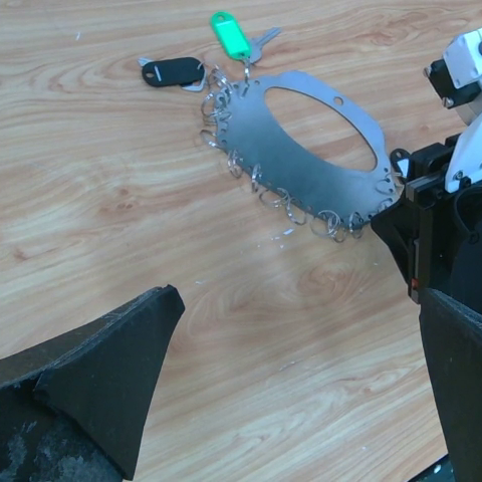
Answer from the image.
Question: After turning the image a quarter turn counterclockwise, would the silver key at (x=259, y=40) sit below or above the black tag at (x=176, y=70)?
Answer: Above.

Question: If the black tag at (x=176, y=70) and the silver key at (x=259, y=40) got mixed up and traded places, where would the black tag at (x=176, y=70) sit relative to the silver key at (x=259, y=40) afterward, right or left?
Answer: Right.

